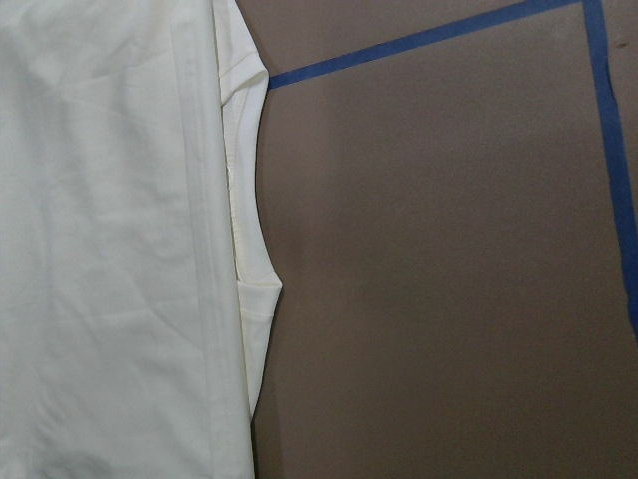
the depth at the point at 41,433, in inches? From the lens, the point at 41,433 is about 16.8 inches away.
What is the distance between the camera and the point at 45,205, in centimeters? The point at 45,205 is at a depth of 44.3 centimeters.
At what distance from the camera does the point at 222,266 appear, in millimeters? The distance from the camera to the point at 222,266 is 357 millimeters.
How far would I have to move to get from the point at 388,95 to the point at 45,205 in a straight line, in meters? The estimated distance from the point at 45,205 to the point at 388,95 is 0.341 meters.
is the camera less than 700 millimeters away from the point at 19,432 Yes.
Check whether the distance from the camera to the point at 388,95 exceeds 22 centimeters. Yes.
